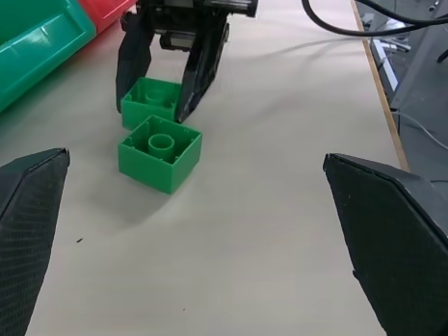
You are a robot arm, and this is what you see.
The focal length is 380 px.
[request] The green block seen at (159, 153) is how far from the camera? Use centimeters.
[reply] 18.7cm
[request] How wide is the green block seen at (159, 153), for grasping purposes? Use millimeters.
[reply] 38mm
